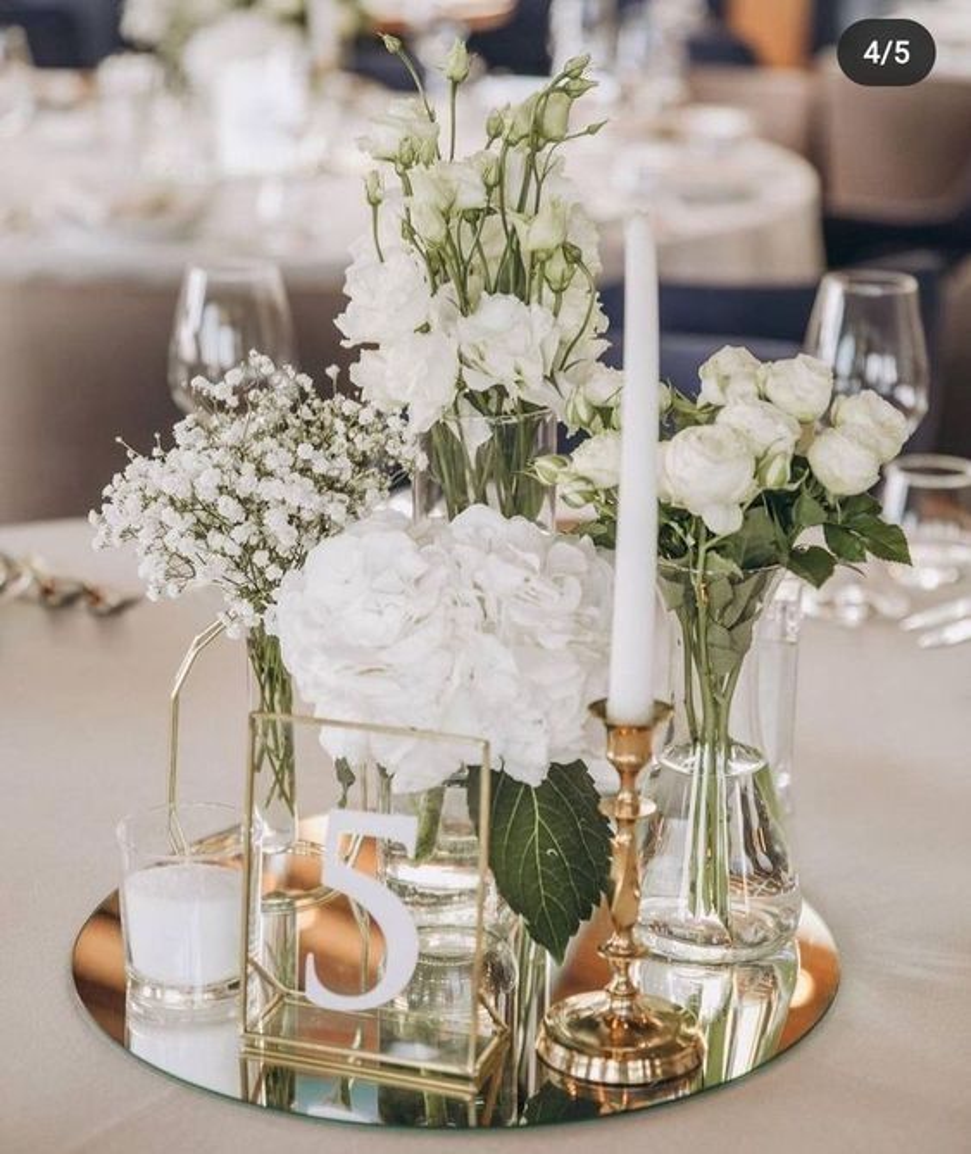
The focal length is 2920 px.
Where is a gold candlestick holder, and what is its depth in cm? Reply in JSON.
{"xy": [623, 1009], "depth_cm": 132.7}
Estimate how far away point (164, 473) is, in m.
1.37
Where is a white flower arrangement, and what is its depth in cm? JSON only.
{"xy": [476, 266], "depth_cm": 138.3}
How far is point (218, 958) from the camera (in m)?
1.37
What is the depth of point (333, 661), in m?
1.28
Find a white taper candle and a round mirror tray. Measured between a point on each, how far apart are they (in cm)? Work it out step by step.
White taper candle: pixel (635, 487), depth ≈ 122.9 cm
Round mirror tray: pixel (528, 1085), depth ≈ 131.3 cm
Difference across the image ≈ 27.0 cm
Depth difference = 131.3 − 122.9 = 8.4 cm
Distance = √(difference across the image² + depth difference²) = √(27.0² + 8.4²) = 28.3 cm
